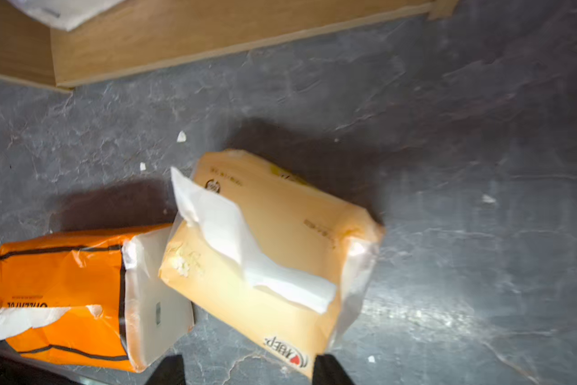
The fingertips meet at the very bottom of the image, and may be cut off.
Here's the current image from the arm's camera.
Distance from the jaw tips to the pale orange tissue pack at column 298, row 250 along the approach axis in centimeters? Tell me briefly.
Close to 7.8 centimeters.
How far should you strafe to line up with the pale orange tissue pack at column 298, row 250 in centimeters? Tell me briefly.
Close to 3.0 centimeters to the right.
